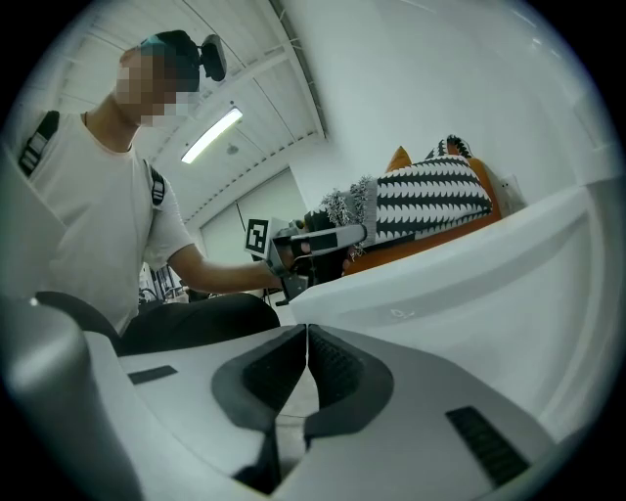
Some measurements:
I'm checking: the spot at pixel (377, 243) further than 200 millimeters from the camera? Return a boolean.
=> true
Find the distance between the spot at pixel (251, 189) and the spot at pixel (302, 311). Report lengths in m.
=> 3.985 meters
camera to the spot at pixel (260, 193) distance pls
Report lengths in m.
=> 3.437 meters
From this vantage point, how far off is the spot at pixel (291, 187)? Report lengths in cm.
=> 319.3 centimeters
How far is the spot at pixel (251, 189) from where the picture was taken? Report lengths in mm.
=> 3423 millimeters
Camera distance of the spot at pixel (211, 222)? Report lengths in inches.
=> 157.5 inches
